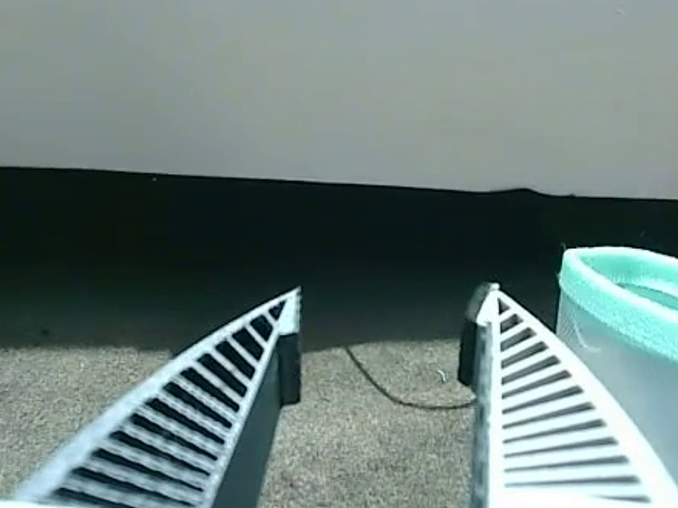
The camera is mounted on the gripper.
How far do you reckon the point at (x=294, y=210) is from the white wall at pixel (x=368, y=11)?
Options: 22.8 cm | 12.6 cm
12.6 cm
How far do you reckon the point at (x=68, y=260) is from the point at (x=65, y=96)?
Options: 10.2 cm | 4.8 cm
10.2 cm
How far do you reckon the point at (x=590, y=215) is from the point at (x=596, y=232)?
1.8 cm
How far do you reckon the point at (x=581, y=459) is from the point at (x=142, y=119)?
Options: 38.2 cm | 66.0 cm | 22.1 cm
38.2 cm
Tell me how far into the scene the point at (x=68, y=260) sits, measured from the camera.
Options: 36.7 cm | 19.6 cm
36.7 cm
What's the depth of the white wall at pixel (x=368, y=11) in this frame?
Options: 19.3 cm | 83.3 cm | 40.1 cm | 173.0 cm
40.1 cm
